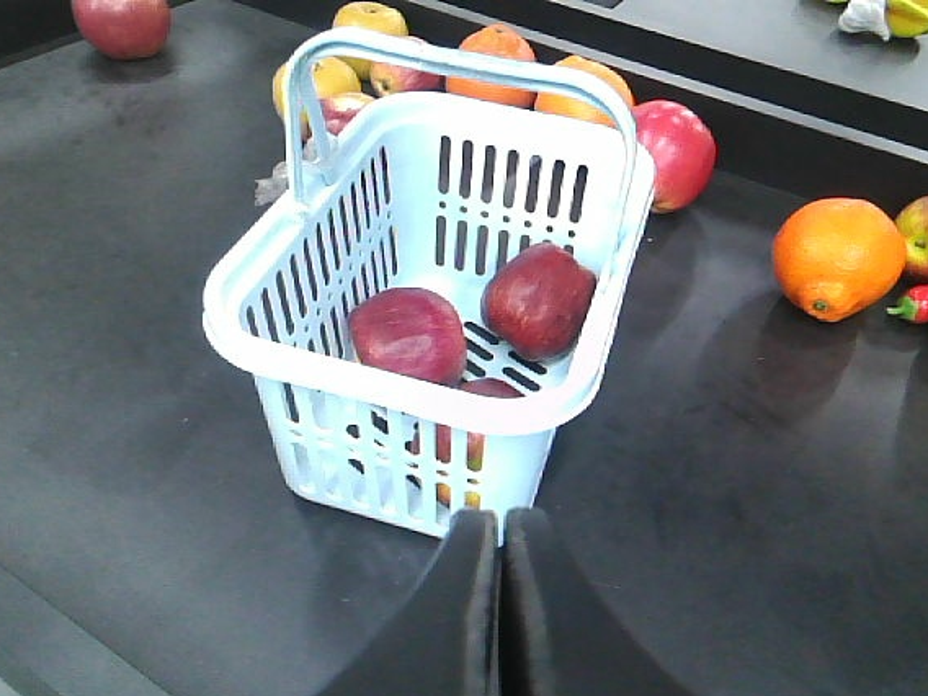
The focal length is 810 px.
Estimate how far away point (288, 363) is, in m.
0.36
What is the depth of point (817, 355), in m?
0.62
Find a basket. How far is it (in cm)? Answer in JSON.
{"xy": [440, 183], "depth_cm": 60.6}
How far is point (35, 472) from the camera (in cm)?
48.8
